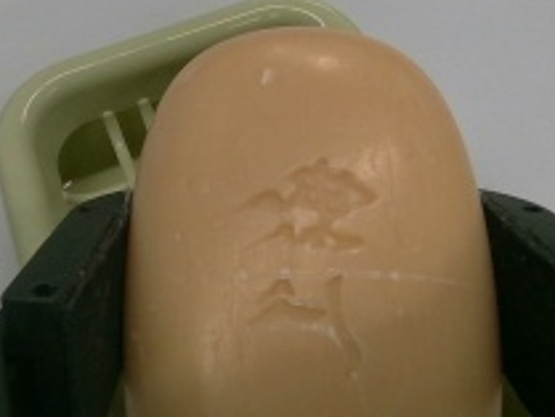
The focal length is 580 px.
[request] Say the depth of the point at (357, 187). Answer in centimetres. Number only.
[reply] 8.0
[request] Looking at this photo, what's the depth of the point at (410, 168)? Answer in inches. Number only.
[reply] 3.3
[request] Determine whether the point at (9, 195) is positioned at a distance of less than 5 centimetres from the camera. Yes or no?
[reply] No
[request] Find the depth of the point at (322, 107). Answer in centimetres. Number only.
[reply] 8.5
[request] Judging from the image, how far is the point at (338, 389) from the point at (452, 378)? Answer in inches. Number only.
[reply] 0.6
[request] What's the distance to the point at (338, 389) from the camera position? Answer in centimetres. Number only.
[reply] 7.2
